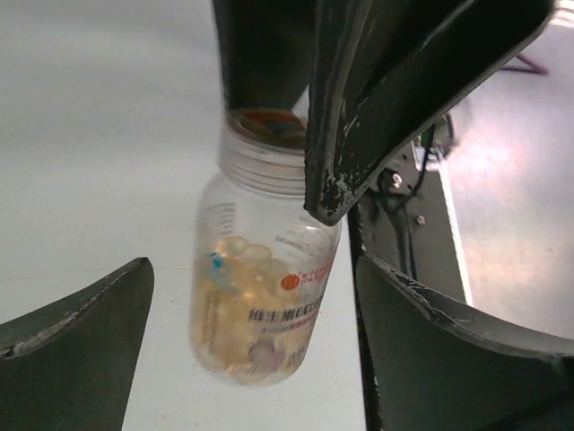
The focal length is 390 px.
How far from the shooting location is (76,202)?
0.358 meters

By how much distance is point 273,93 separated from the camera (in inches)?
4.93

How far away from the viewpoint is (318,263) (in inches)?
4.99

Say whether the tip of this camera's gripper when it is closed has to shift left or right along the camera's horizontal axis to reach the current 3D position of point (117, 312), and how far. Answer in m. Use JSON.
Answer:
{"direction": "left", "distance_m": 0.036}

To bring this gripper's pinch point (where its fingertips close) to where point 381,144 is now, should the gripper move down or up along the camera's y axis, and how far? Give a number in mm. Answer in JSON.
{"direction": "up", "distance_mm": 40}

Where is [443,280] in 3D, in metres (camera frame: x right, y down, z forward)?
(0.172, 0.072, 0.441)

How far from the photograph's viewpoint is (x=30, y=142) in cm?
36.3

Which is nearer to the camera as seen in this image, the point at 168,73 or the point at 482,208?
the point at 168,73

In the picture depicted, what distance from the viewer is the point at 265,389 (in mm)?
351

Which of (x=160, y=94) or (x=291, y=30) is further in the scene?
(x=160, y=94)

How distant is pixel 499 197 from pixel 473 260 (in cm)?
10.5

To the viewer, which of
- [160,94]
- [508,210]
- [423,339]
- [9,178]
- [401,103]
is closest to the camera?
[423,339]

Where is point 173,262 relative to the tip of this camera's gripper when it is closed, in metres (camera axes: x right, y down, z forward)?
(-0.097, 0.026, 0.218)

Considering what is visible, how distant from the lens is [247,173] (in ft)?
0.367

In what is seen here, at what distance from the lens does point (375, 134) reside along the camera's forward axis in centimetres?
11.1

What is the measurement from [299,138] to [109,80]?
1.254 ft

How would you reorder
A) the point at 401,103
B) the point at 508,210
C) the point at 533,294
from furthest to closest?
1. the point at 508,210
2. the point at 533,294
3. the point at 401,103

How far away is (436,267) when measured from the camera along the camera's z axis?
44.5cm

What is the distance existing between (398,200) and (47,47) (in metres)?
0.432

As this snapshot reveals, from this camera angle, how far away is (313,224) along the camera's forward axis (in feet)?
0.395

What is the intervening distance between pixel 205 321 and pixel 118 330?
0.109 ft

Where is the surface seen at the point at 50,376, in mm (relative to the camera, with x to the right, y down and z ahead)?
(-46, 32, 72)

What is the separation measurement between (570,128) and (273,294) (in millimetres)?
663

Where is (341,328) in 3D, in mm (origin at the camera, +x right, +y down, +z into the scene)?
(54, 113, 394)

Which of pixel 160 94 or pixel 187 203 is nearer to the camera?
pixel 187 203

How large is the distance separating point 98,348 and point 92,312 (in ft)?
0.036

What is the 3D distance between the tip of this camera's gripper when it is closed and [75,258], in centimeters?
26.5
